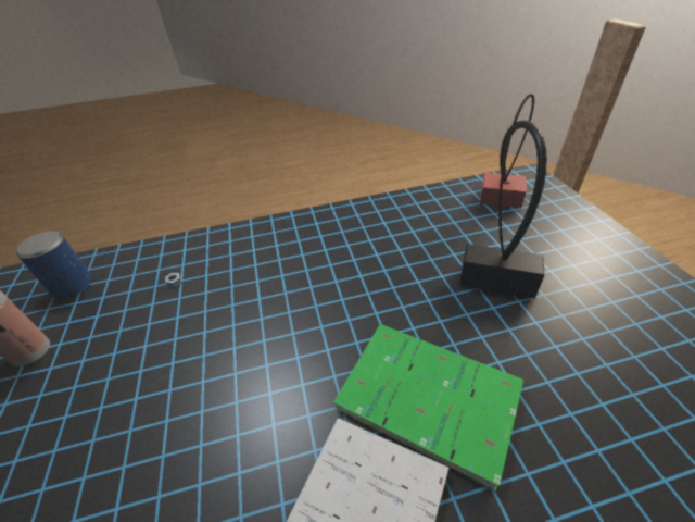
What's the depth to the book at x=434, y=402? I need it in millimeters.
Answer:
496
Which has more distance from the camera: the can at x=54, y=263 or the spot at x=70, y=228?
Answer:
spot at x=70, y=228
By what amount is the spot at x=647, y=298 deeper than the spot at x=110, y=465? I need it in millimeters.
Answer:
148
